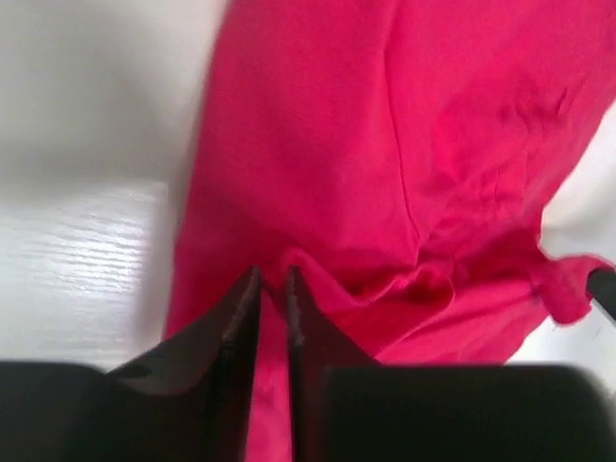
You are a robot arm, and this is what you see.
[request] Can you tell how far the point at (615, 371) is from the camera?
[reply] About 0.655 m
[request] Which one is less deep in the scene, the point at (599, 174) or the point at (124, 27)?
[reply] The point at (124, 27)
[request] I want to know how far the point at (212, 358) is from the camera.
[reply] About 0.082 m
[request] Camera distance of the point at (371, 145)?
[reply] About 0.173 m
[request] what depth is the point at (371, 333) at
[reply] About 0.212 m
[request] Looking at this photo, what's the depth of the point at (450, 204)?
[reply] About 0.221 m
